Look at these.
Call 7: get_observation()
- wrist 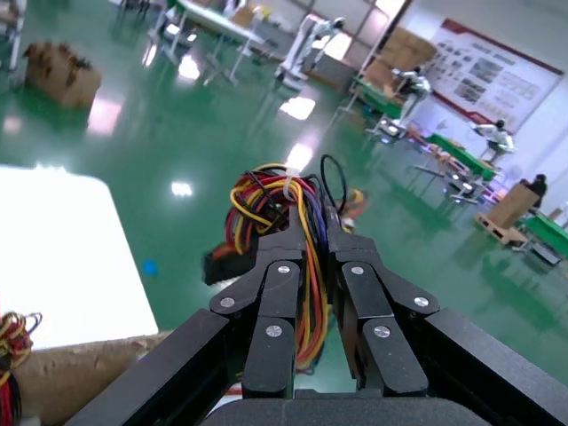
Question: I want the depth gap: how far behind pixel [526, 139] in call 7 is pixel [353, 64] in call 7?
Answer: 1.35 m

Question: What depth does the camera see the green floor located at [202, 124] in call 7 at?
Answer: 3.74 m

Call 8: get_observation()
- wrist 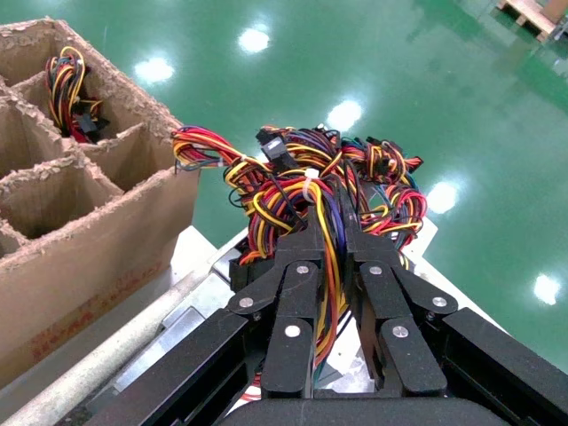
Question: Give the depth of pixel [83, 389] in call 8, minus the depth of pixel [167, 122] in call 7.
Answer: -3.10 m

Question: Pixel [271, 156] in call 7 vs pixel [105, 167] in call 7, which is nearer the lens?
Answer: Pixel [105, 167] in call 7

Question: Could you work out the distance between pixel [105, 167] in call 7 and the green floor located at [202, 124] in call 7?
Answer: 1.43 m

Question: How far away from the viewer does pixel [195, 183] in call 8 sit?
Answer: 0.47 m

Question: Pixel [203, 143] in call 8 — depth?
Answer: 0.36 m

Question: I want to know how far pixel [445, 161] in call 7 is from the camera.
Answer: 6.32 m

